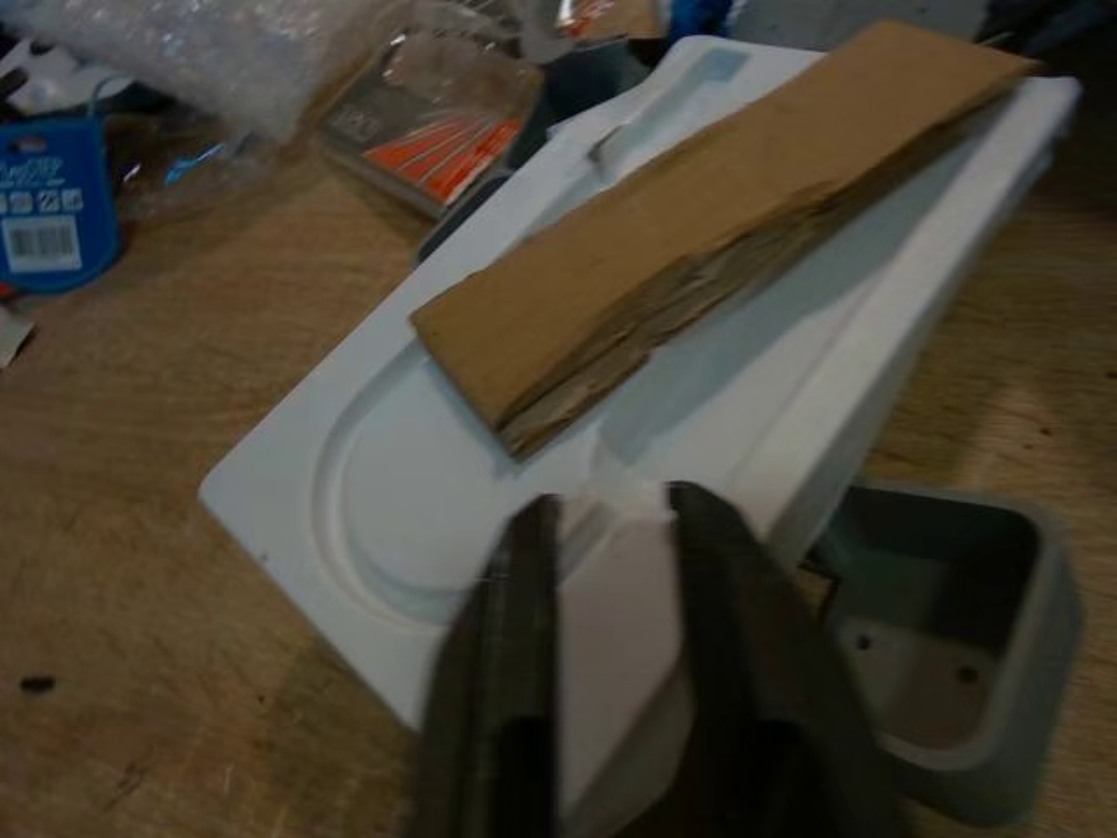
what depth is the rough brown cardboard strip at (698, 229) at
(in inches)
approximately 5.9 in
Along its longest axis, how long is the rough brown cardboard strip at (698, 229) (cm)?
approximately 13.8 cm
